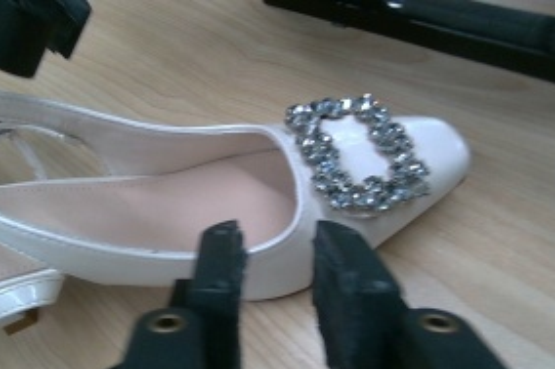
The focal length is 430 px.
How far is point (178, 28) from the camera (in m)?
0.296
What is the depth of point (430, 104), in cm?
20.8
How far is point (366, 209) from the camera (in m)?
0.142
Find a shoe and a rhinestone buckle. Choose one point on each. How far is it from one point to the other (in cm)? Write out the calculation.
Shoe: at (24, 245), depth: about 14.5 cm
Rhinestone buckle: at (364, 200), depth: about 14.2 cm
Gap across the image: about 11.6 cm
Depth gap = 14.5 - 14.2 = 0.3 cm
Straight-line distance = sqrt(gap across the image^2 + depth gap^2) = sqrt(11.6^2 + 0.3^2) = 11.6 cm
